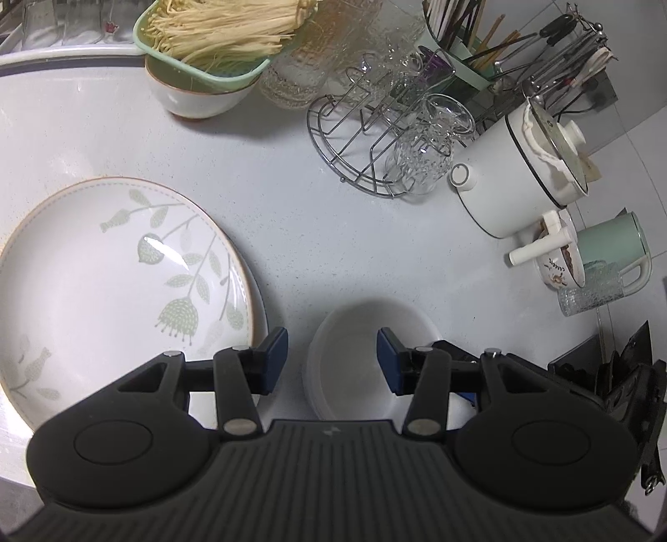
What's the z-distance of the spot at (308,273) from the camera?
Options: 0.28 metres | 0.59 metres
Answer: 0.28 metres
Say the depth of the utensil holder seen at (463,53).
Options: 1.35 metres | 0.36 metres | 0.87 metres | 0.56 metres
Answer: 0.36 metres
From the viewpoint of this shot, is the large floral plate seen at (113,284) under 0.1 metres away?
Options: Yes | No
Answer: No
Distance of the white pot seen at (525,167) from camera < 0.84 metres?
Options: No | Yes
Answer: Yes
Find the distance between the grey counter seen at (292,200) and the camera.
Options: 0.30 metres | 0.15 metres
Answer: 0.30 metres
Camera-wise, the spot at (120,132) or the small patterned bowl seen at (559,259), which is closer?
Options: the spot at (120,132) | the small patterned bowl seen at (559,259)
Answer: the spot at (120,132)
